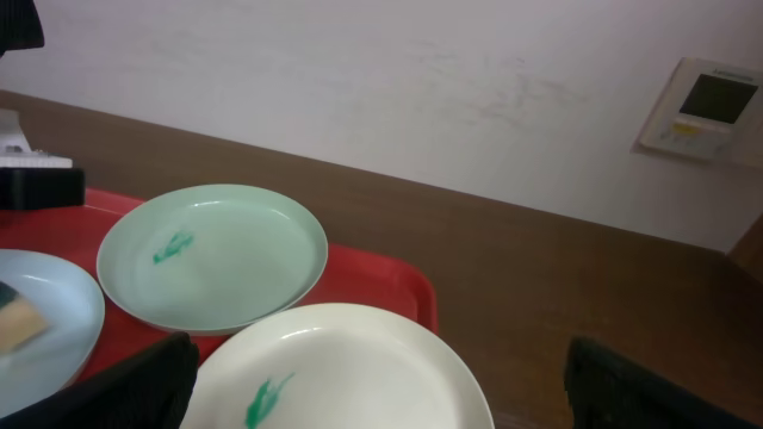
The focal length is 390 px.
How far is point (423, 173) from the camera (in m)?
0.628
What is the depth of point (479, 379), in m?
0.312
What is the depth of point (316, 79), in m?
0.572
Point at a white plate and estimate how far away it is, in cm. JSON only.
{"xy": [347, 370], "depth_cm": 27.9}
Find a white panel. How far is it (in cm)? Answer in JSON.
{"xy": [703, 109], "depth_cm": 53.6}
